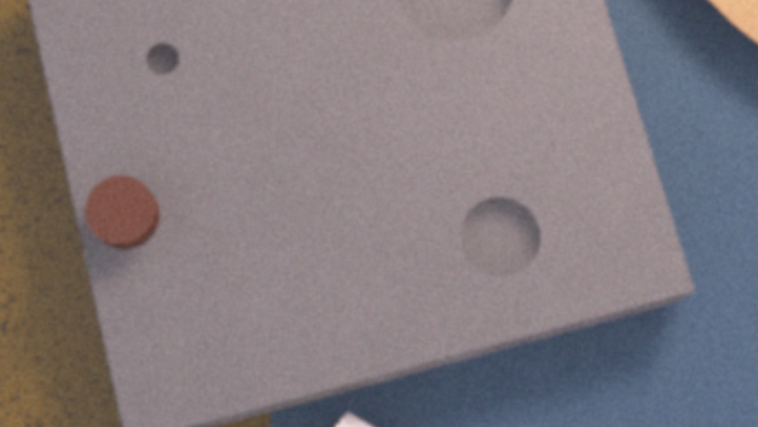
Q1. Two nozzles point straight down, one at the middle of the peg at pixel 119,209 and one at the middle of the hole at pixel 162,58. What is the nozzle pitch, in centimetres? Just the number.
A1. 6

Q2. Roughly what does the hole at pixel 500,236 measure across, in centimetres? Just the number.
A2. 3

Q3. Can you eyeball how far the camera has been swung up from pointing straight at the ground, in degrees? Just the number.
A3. 10

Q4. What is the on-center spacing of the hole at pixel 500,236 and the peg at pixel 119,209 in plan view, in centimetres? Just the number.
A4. 13

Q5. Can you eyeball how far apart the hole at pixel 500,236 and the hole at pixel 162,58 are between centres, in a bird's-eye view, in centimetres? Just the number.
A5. 14

